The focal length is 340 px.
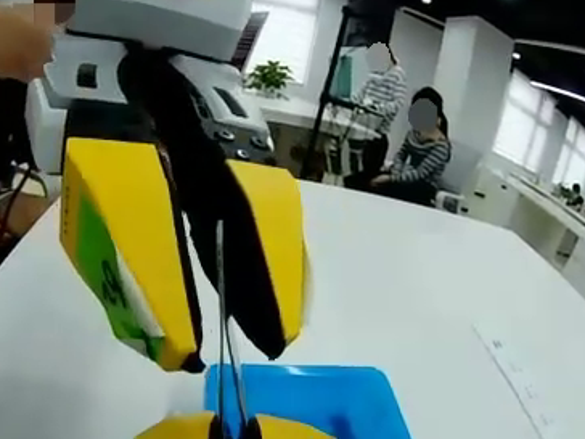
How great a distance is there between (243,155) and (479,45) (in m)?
4.550

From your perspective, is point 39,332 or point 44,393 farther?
point 39,332

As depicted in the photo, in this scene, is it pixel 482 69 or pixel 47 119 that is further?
pixel 482 69

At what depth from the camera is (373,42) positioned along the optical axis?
5.176 feet

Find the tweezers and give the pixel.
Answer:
(229, 336)

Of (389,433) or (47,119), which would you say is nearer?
(47,119)

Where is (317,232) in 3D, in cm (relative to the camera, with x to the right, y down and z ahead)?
(3.8, 1.9, 51.1)

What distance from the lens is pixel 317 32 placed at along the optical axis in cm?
400.1

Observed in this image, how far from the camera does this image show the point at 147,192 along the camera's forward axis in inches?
2.59

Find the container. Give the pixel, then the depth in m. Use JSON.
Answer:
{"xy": [341, 418], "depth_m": 0.214}

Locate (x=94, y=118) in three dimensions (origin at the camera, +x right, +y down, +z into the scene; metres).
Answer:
(-0.048, -0.027, 0.071)

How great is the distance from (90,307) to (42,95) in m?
0.238

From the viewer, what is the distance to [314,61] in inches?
162.84

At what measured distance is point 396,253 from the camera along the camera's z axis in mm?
522

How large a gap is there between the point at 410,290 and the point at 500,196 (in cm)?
289.4

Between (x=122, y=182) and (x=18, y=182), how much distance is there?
1043 millimetres

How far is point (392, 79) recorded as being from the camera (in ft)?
6.653

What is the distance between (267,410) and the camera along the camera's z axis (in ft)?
0.656

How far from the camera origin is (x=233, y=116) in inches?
4.28
